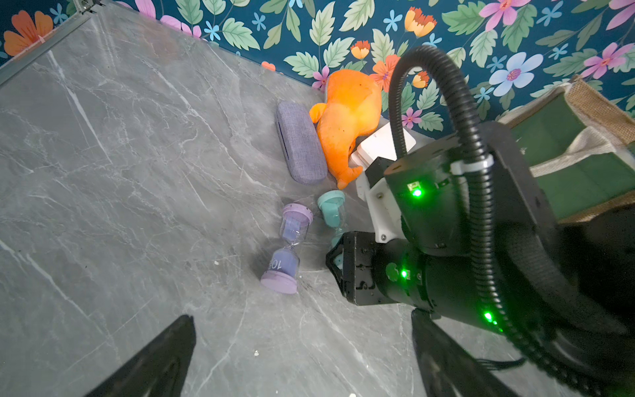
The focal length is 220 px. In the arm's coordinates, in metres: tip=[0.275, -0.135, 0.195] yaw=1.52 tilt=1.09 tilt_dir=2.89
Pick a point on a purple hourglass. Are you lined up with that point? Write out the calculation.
Purple hourglass: at (286, 247)
Where the gripper would land if it went straight down: (244, 343)
Offset right in the image: about 0.036 m
Offset up in the image: about 0.101 m
Image right, in the arm's axes = (cos(yaw), sin(yaw)) = (cos(1.52), sin(1.52)) = (0.051, 0.999)
Image up, in the arm's axes = (-sin(yaw), cos(yaw)) = (-0.999, 0.051)
Move = offset right * image right + offset up * image up = 0.036 * (0.051, 0.999) + 0.101 * (-0.999, 0.051) = (-0.099, 0.041) m
Target = tip + move = (0.275, -0.135) + (-0.099, 0.041) = (0.176, -0.094) m
Distance to move = sqrt((-0.099)^2 + 0.041^2) = 0.107 m
Lined up (within 0.02 m)? 0.107 >= 0.02, so no
